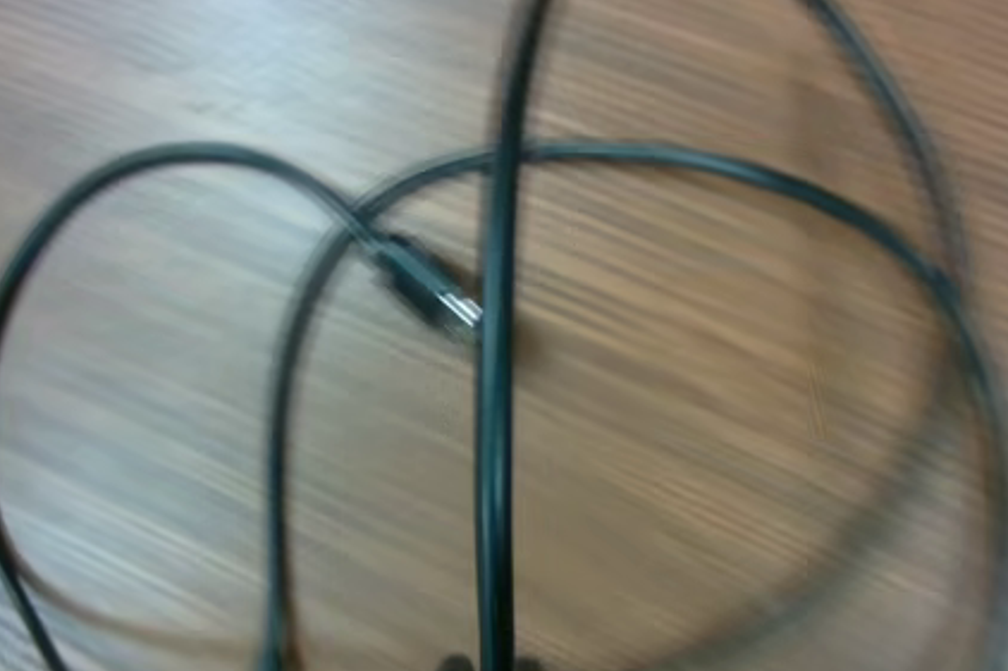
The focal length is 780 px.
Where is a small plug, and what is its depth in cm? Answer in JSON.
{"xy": [423, 282], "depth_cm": 16.6}
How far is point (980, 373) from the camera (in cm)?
14.7
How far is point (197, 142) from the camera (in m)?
0.175
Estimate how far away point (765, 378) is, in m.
0.155
